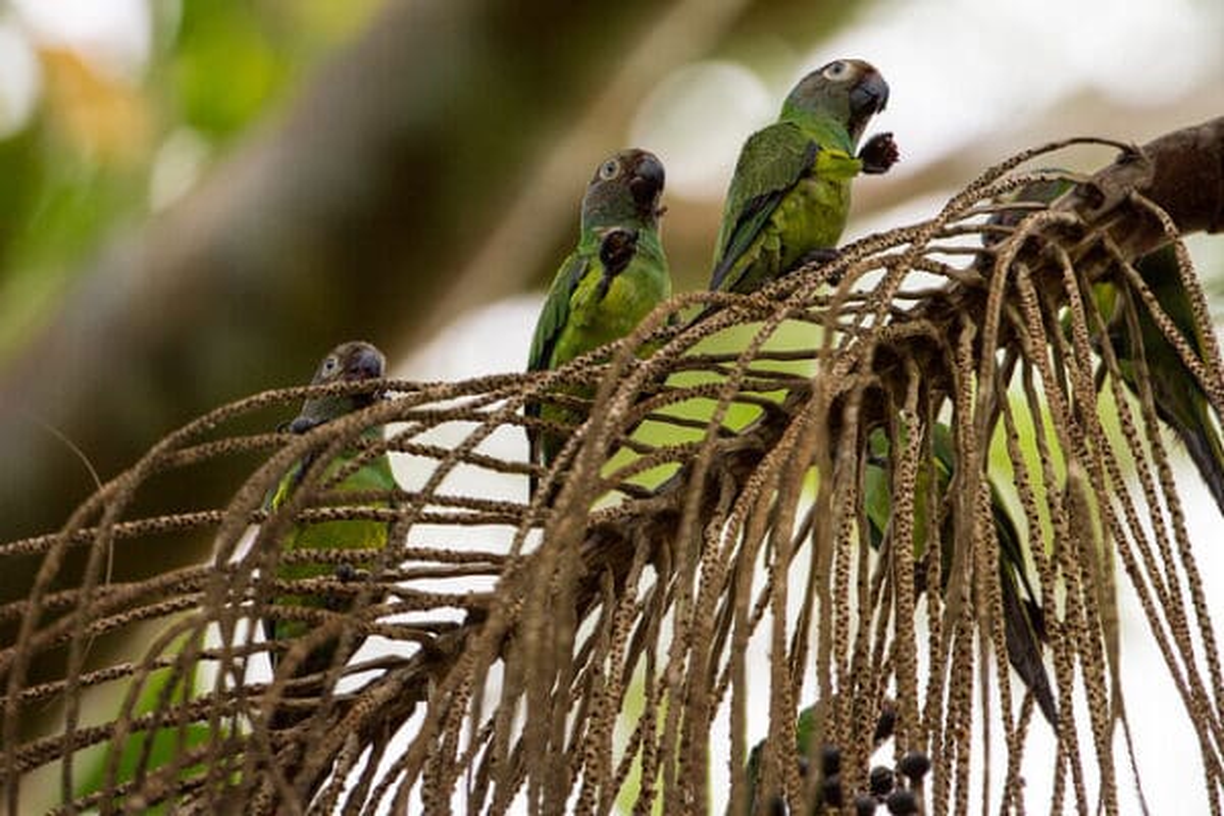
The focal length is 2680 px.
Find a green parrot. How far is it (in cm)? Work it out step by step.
Position in the image: (353, 482)
Edges: (288, 723), (358, 343)
Size in pixels = sqrt((358 - 288)**2 + (723 - 343)**2) = 386 px
Physical size ~ 23.0 cm
Distance from the camera = focal length * physical size / size in pixels = 2680 * 23.0 / 386 = 159.7 cm
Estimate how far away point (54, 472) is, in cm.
161.8
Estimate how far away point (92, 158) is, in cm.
221.0
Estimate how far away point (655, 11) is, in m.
1.721
